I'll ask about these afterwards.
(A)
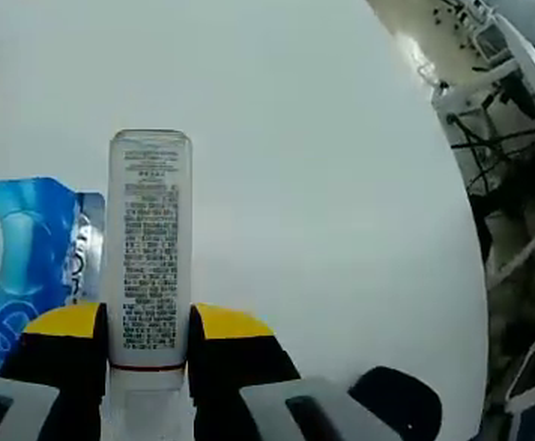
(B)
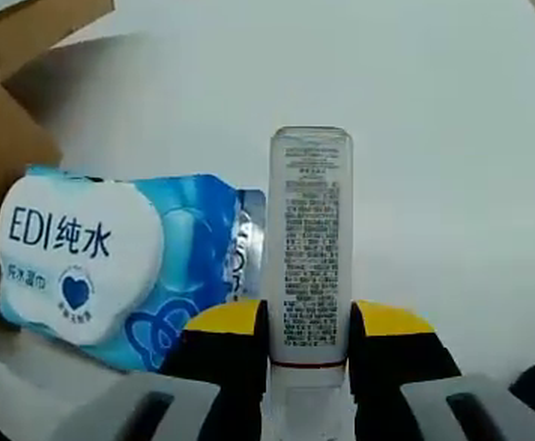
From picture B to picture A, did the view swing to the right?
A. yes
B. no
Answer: A
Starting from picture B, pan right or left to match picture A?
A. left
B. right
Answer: B
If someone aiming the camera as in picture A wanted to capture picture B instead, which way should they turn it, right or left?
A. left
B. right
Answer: A
